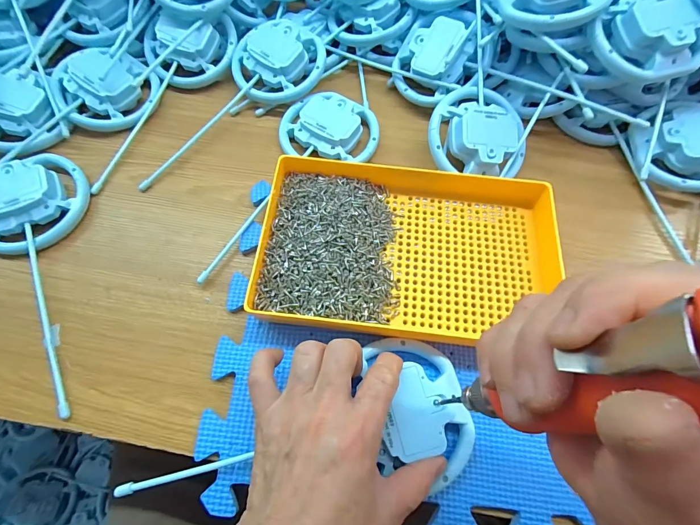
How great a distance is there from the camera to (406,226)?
1.051ft

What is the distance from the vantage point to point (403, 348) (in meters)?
0.28

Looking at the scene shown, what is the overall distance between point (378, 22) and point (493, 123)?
0.598 ft

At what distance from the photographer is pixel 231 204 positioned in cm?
34.8

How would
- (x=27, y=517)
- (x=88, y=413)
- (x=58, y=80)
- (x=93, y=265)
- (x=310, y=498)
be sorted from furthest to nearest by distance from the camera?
(x=27, y=517), (x=58, y=80), (x=93, y=265), (x=88, y=413), (x=310, y=498)

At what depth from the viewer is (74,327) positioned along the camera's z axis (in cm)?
29.1

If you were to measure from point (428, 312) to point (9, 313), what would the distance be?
14.58 inches

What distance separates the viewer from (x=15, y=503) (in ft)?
1.80

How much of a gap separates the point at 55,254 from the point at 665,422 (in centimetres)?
41.9

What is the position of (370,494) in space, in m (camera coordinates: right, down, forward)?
(0.011, 0.123, 0.189)

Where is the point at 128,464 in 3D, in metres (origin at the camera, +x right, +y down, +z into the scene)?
(-0.268, 0.244, 0.422)

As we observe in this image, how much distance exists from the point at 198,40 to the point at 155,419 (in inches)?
15.32

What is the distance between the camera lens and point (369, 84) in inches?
16.21

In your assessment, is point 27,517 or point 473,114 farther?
point 27,517

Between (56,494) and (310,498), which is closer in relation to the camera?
(310,498)

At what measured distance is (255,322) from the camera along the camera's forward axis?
0.29 metres

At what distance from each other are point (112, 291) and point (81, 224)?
0.08 m

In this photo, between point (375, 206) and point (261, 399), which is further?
point (375, 206)

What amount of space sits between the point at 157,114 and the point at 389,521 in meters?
0.44

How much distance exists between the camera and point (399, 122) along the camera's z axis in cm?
39.6

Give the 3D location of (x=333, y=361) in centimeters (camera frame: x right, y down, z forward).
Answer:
(-1.0, 6.1, 21.8)

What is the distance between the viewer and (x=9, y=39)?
369mm

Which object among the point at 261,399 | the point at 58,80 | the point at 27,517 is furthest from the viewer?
the point at 27,517
